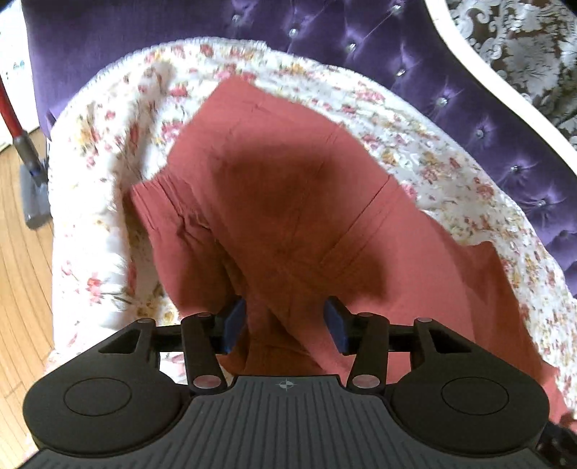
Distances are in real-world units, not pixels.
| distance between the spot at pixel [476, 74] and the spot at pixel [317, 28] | 31 cm |
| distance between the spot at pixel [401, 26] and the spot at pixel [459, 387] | 52 cm |
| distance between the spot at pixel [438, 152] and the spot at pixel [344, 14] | 30 cm |
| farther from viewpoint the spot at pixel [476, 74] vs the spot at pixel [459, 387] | the spot at pixel [476, 74] |
